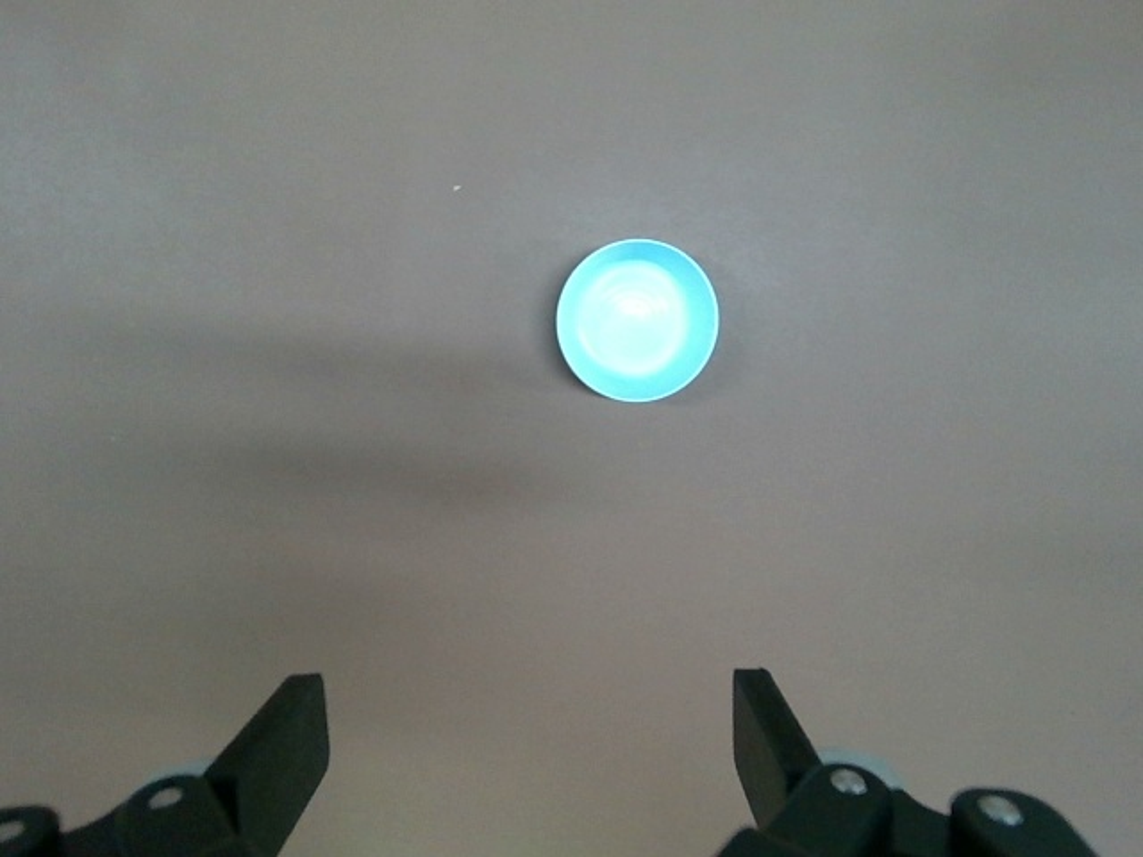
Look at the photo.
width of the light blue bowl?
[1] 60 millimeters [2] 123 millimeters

2

